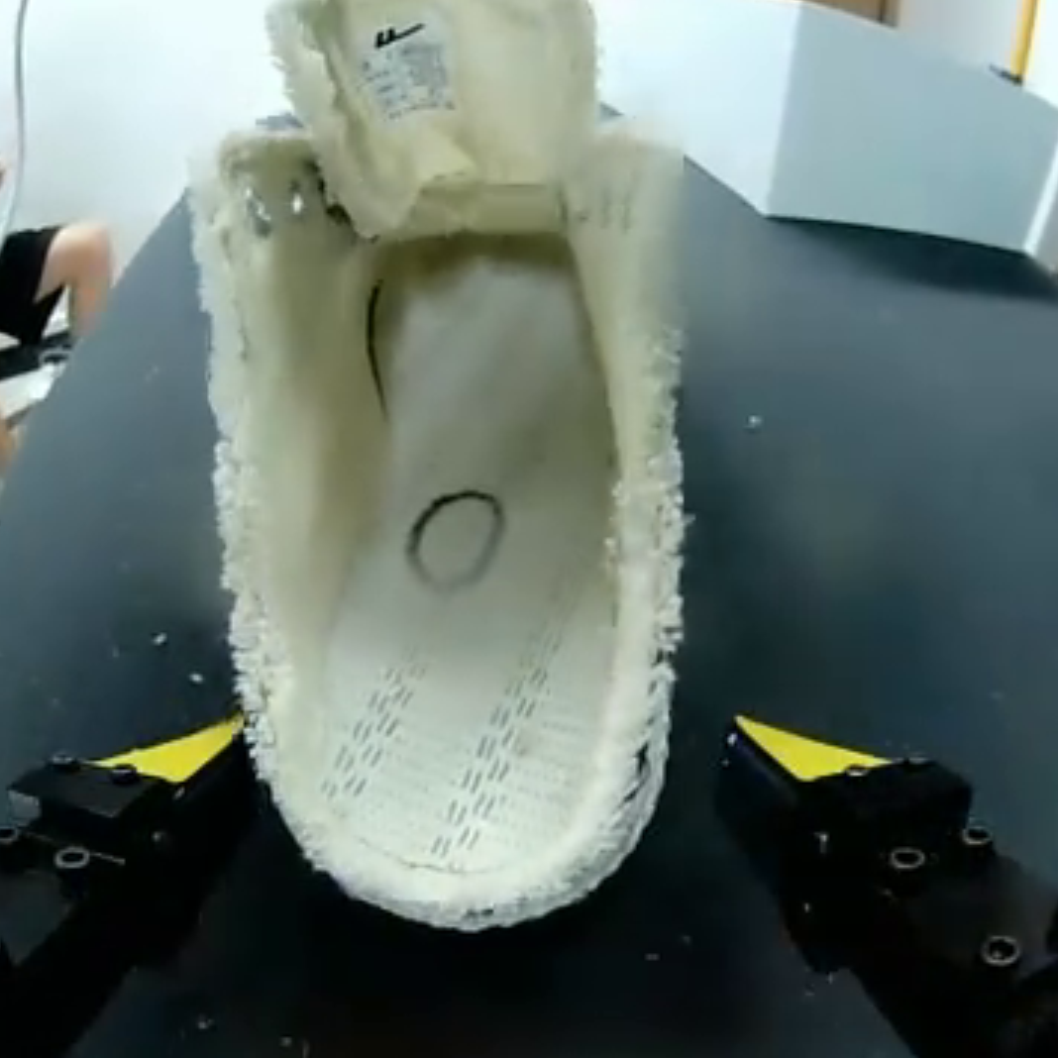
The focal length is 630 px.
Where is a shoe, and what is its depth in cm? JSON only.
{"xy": [438, 298], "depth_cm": 22.5}
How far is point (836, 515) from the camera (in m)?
0.174
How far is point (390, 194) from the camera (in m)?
0.148
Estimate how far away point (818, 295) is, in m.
0.265
